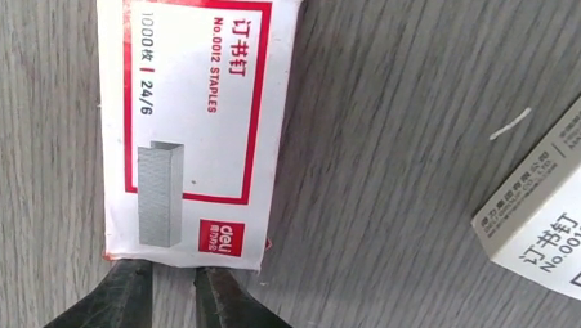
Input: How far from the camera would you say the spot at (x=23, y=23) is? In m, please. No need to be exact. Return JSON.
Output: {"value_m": 0.11}
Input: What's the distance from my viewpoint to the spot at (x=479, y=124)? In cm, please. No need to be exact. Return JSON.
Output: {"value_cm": 13}
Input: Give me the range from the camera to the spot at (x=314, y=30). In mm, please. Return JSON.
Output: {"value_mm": 118}
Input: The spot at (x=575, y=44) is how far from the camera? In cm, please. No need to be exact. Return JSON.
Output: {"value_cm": 12}
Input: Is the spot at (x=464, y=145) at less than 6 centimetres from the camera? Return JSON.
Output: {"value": false}
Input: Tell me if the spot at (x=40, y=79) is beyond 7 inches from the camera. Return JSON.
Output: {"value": false}
